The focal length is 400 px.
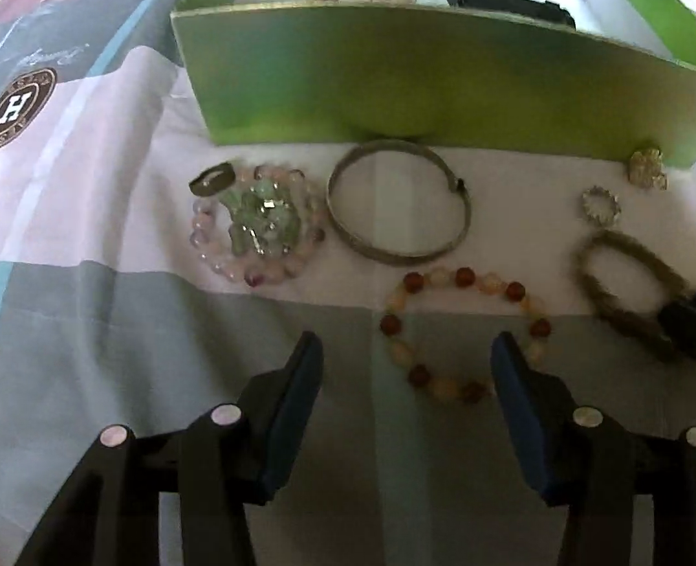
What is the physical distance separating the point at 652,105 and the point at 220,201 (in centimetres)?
20.0

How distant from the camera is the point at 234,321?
0.463ft

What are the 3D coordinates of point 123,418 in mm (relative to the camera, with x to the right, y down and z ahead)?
(-84, 51, 124)

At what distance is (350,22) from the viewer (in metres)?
0.111

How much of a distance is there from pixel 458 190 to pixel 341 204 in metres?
0.050

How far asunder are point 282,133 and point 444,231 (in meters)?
0.081

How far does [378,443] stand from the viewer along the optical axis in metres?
0.125

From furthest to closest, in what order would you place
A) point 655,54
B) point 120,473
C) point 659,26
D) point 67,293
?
point 659,26, point 67,293, point 655,54, point 120,473

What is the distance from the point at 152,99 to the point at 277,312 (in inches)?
5.40

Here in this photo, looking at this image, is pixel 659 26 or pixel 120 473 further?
pixel 659 26

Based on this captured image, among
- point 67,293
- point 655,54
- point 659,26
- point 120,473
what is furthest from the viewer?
point 659,26

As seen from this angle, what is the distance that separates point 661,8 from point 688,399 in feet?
0.814

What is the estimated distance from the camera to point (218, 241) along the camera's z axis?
15.3 centimetres

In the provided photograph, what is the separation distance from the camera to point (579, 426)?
0.226ft

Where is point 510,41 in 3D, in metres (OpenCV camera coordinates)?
(0.055, -0.084, 0.113)

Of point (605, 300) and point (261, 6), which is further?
point (605, 300)

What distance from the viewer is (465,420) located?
0.128 m

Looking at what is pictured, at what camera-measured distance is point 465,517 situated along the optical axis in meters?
0.114

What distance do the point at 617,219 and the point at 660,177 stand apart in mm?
44

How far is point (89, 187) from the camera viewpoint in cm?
15.9

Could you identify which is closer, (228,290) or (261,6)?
(261,6)

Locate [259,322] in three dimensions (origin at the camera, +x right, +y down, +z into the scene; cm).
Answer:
(-3.2, 1.4, 14.1)

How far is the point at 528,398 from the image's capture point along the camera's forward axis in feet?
0.271
